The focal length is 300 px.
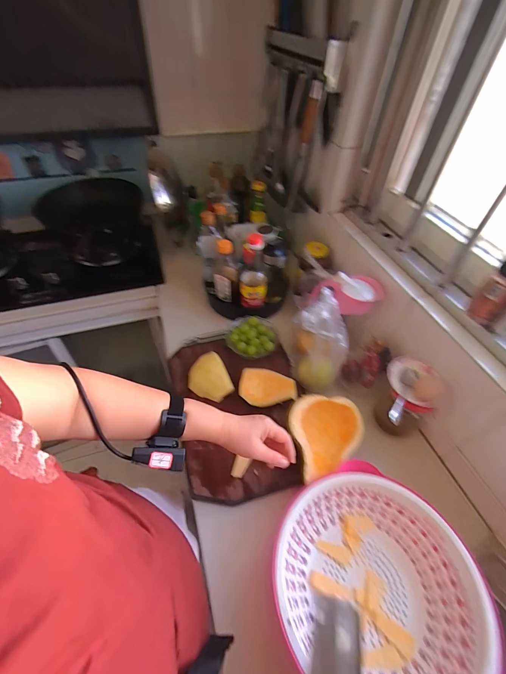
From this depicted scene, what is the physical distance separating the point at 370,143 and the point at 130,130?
793 millimetres

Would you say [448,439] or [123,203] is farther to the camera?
[123,203]

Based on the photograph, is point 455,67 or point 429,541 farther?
point 455,67

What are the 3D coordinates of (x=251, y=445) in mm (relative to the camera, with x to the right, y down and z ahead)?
(-2, 160, 440)

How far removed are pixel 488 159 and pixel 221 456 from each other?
0.751m

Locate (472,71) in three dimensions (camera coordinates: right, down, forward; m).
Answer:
(0.359, -0.434, 0.488)

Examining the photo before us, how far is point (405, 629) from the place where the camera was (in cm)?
44.3

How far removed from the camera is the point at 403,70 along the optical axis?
2.099 ft

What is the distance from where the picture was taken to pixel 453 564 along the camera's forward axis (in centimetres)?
45.5

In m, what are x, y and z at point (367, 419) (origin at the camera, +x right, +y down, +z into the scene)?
(0.261, 0.189, 0.682)

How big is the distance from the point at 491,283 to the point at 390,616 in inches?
21.62

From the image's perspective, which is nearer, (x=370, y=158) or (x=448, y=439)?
(x=448, y=439)

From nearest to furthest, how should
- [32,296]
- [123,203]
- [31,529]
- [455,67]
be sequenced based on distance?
1. [31,529]
2. [455,67]
3. [32,296]
4. [123,203]

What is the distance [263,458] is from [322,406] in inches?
8.31

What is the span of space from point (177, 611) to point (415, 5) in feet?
3.283

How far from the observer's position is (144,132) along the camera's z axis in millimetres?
1044

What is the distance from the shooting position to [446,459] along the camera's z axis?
603 millimetres

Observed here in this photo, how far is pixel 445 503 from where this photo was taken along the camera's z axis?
593 mm

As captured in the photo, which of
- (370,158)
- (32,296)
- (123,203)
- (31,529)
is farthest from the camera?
(123,203)

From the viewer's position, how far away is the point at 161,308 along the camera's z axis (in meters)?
1.003

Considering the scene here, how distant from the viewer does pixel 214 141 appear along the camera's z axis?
3.767ft

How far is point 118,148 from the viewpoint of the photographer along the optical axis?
40.45 inches

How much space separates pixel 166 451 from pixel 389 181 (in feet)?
2.501
